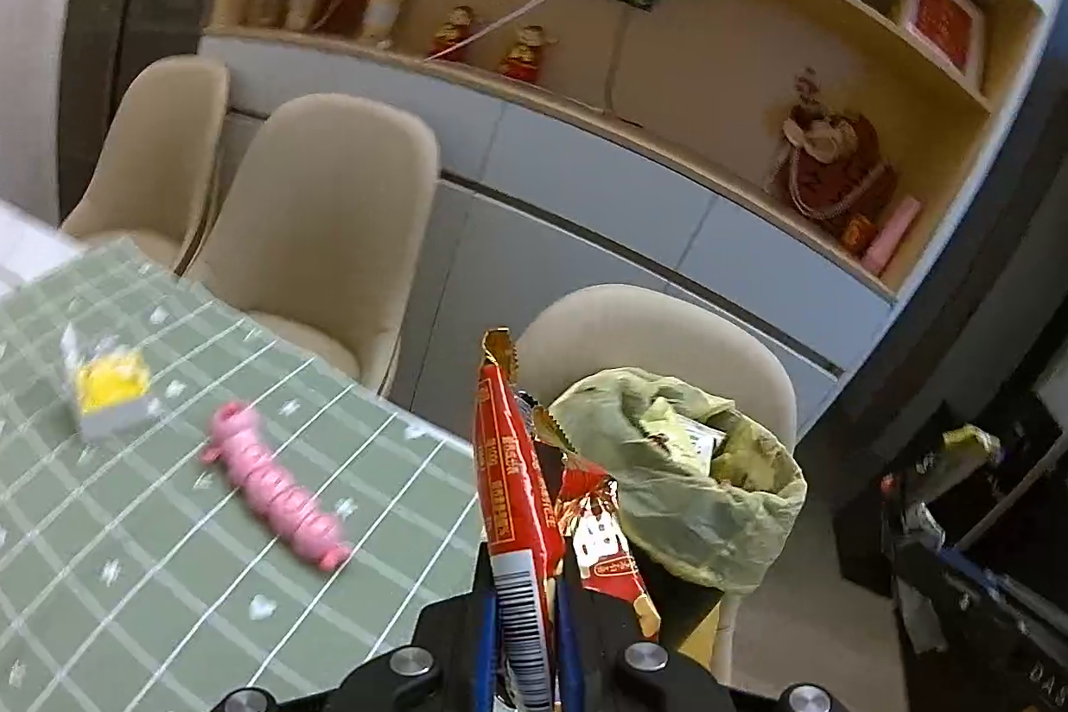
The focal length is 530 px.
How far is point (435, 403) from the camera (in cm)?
130.2
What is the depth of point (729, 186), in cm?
85.8
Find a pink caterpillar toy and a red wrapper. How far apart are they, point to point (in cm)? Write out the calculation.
Pink caterpillar toy: at (273, 493), depth ≈ 32.2 cm
Red wrapper: at (518, 513), depth ≈ 10.2 cm
Gap in the image plane ≈ 16.4 cm
Depth gap = 32.2 - 10.2 = 22.0 cm
Distance = sqrt(gap in the image plane^2 + depth gap^2) = sqrt(16.4^2 + 22.0^2) = 27.4 cm
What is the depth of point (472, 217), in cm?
99.4
